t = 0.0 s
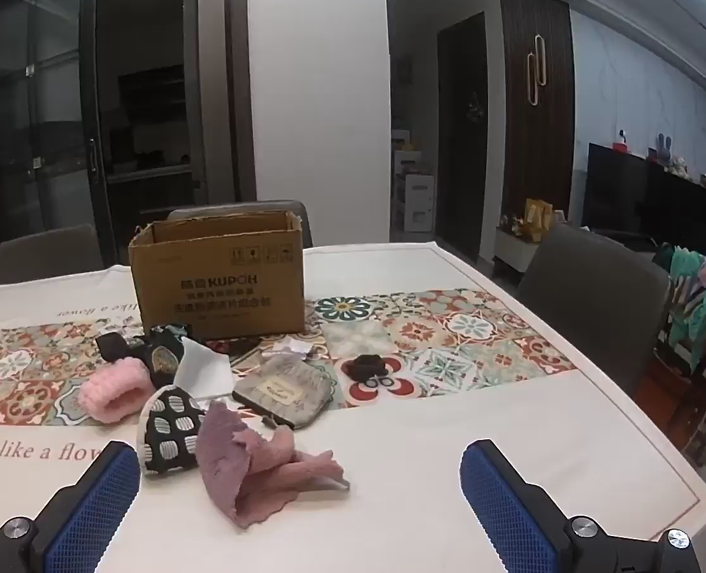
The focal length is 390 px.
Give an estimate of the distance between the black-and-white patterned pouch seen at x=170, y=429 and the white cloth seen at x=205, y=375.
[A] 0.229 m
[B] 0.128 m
B
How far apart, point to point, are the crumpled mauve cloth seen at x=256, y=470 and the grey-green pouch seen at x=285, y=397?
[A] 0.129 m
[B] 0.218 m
A
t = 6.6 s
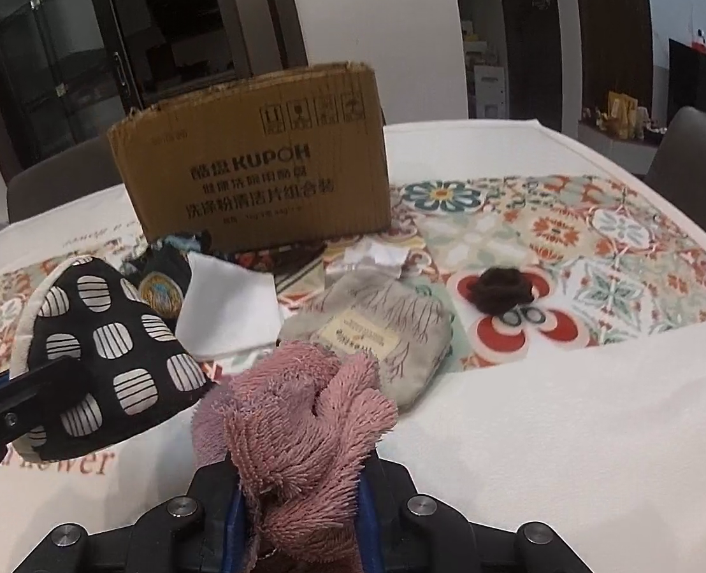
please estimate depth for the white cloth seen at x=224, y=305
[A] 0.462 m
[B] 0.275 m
B
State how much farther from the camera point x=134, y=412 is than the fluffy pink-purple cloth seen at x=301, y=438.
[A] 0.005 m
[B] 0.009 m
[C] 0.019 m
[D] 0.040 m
D
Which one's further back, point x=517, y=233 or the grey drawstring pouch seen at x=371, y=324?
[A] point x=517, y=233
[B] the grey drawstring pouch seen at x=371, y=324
A
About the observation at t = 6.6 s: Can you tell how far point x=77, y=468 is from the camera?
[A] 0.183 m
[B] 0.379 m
A
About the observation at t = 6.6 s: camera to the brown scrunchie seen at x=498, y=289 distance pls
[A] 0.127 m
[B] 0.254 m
B
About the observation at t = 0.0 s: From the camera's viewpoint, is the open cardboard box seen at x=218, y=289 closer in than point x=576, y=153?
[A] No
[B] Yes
B
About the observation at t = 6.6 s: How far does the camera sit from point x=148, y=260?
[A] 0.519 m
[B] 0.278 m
B
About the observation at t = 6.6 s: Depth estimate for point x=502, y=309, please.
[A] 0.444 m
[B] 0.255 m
B
